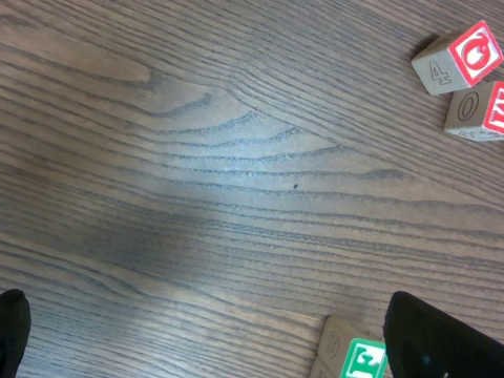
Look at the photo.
How far is the green block seen at (x=373, y=357) from my fingertips, in m? Leave out the unit.
Answer: 0.178
From the wrist cam's point of view, where is the whitish block seen at (x=461, y=57) relative to the gripper's aim, horizontally and vertically, in m?
Answer: 0.158 to the right, 0.055 up
How far forward of the tool tip is the whitish block seen at (x=461, y=57), along the tool axis, in m? Leave out the unit.
Answer: 0.150
